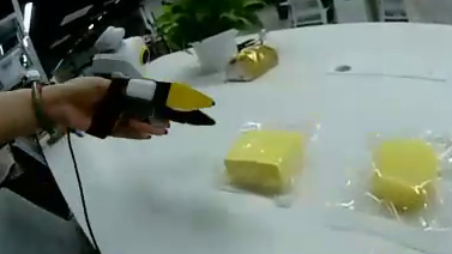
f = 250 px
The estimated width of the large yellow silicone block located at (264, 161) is 9.7 centimeters.
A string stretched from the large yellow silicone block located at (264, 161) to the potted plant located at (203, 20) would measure 61.5 centimeters.
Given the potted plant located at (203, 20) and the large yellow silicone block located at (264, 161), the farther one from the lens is the potted plant.
